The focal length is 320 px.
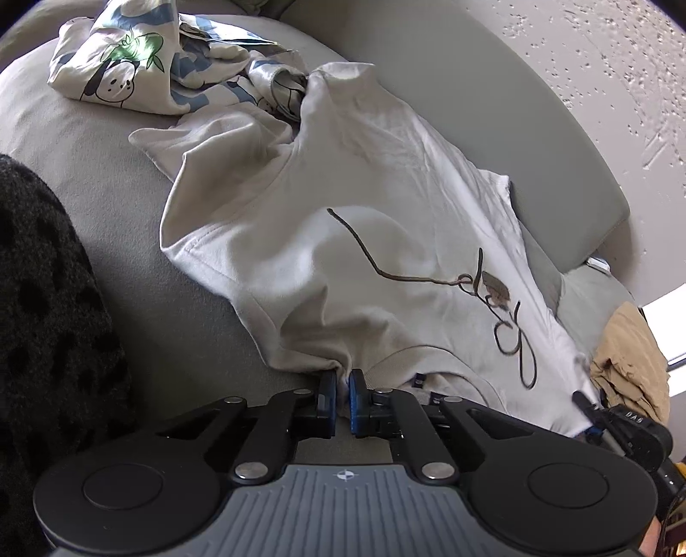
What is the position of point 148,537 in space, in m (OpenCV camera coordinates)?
(-0.034, 0.040, 0.035)

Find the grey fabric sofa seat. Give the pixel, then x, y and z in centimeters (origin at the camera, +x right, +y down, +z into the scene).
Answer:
(129, 240), at (-11.8, -3.3, 14.1)

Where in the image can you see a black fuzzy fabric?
[43,300]

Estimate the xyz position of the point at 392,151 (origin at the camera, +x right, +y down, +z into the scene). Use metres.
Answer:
(0.060, -0.200, 0.388)

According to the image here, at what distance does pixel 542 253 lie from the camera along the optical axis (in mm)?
556

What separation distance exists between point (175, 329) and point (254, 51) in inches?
13.39

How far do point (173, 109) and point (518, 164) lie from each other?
61.6cm

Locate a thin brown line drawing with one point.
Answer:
(362, 249)

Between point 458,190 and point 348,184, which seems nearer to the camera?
point 348,184

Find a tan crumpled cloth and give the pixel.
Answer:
(630, 360)

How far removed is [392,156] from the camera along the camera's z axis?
0.382m

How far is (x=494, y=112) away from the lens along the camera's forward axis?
51.5 cm

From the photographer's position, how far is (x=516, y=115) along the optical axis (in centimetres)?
50.5

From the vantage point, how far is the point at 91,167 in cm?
13.9

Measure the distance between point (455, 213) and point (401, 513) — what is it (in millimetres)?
408

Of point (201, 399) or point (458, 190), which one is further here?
point (458, 190)

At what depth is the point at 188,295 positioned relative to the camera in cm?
15.2

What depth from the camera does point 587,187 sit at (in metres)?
0.514

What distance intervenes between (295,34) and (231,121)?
47.5 centimetres

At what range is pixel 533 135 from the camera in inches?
20.10

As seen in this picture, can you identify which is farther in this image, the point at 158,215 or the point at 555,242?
the point at 555,242
